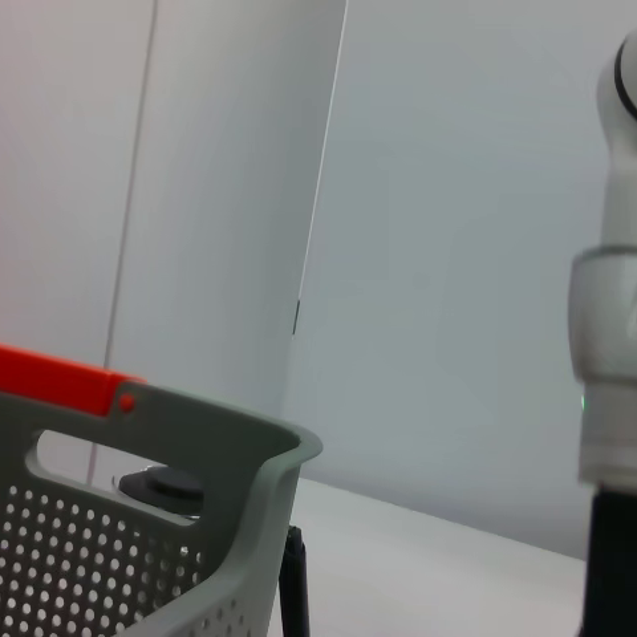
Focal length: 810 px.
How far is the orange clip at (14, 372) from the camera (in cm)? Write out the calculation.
True span ≈ 2.4 cm
Edges: (11, 392), (19, 349)
Apparent span = √((19 − 11)² + (392 − 349)²) = 44 px
Depth = focal length × true span ÷ apparent span = 810 × 2.4 ÷ 44 = 44.2 cm
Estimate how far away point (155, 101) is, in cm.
62.0
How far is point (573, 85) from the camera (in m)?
0.86
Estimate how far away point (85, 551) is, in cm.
42.5
